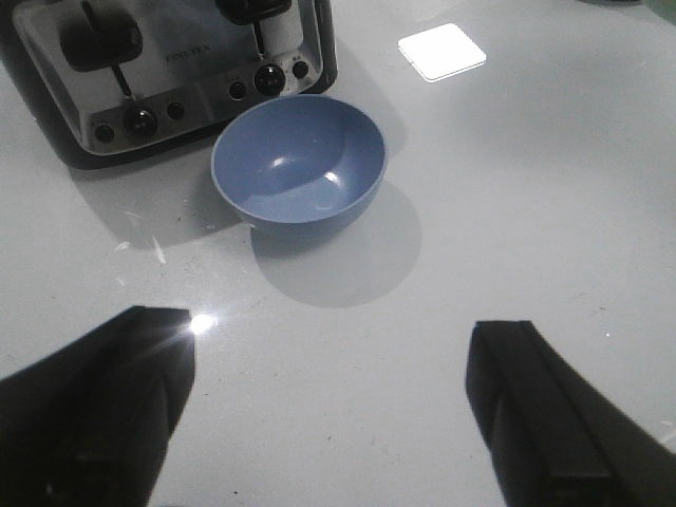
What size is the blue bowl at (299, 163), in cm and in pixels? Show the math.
Real size: about 13.0 cm
Edges: (211, 166), (385, 166)
Size in pixels = 385 - 211 = 174 px
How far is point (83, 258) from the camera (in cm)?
41.6
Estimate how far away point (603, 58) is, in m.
0.528
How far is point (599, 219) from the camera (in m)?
0.411
